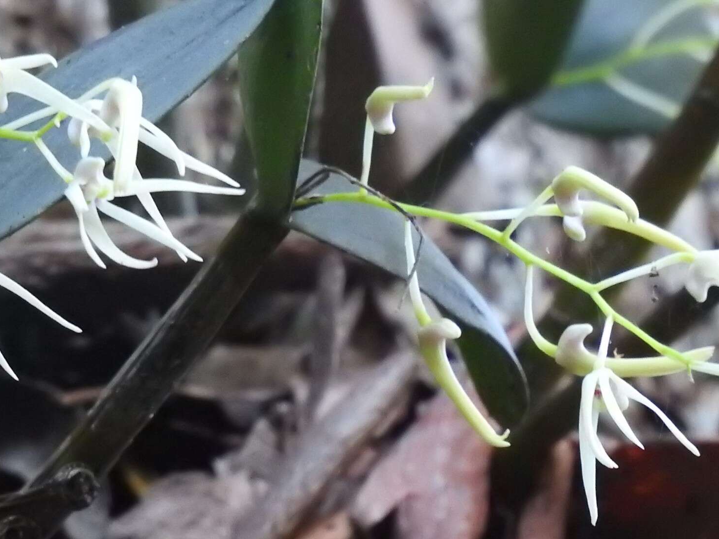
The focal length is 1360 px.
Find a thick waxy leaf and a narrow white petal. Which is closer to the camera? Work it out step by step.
Thick waxy leaf: at (433, 281), depth ≈ 22.0 cm
Narrow white petal: at (178, 187), depth ≈ 19.0 cm
Compare the depths: 19.0 < 22.0
Closer: narrow white petal
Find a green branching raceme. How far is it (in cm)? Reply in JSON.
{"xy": [618, 369], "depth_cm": 20.6}
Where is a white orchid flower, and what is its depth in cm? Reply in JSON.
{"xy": [437, 354], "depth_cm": 20.7}
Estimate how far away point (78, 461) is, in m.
0.224
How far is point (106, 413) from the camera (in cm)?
22.3
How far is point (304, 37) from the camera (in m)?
0.198
